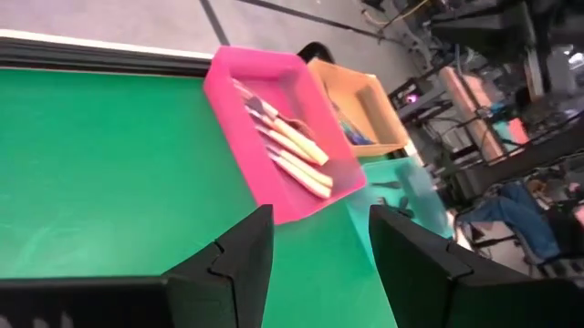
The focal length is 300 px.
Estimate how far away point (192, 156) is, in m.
0.37
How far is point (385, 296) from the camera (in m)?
0.50
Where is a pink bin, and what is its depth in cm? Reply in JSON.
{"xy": [272, 73], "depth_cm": 52.0}
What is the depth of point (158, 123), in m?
0.36
